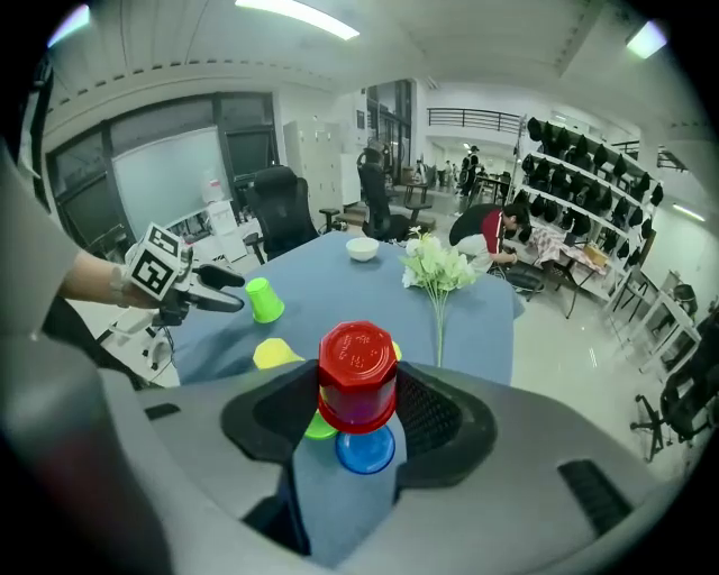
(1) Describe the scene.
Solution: A gripper works over a blue table with colorful cups, a white bowl and a bunch of white flowers, while another gripper with a black-and-white marker reaches in from the left. Behind the table is a bright room with black office chairs and a window area. On the right, a person bends forward near shelves filled with dark items.
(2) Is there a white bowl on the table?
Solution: Yes, near the far edge.
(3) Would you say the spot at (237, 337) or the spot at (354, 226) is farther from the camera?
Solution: The spot at (354, 226).
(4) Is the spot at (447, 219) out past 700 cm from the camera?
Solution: No.
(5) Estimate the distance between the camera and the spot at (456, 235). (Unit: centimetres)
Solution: 157 cm.
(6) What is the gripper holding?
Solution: The gripper is holding an upside-down red cup between its jaws.
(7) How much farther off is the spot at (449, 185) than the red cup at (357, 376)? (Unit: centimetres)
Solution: 384 cm.
